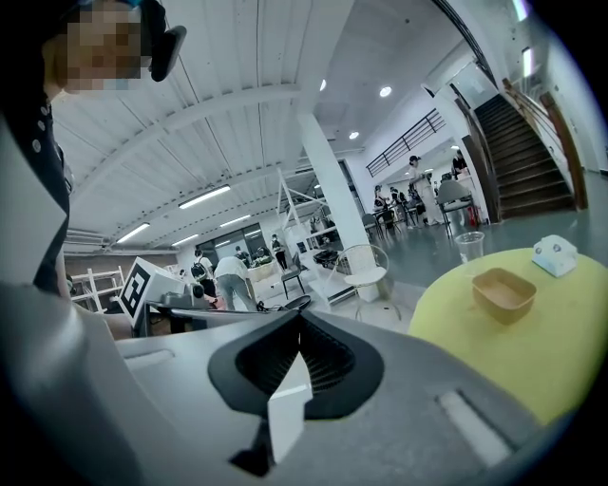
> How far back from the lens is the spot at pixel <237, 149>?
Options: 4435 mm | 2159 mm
2159 mm
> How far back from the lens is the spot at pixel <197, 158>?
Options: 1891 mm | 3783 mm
1891 mm
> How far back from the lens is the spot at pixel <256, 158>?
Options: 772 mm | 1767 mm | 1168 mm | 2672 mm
2672 mm
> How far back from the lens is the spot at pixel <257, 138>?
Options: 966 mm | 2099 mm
2099 mm
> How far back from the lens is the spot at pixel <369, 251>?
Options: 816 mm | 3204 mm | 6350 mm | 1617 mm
1617 mm
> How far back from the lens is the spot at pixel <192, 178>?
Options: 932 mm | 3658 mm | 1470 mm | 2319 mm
2319 mm
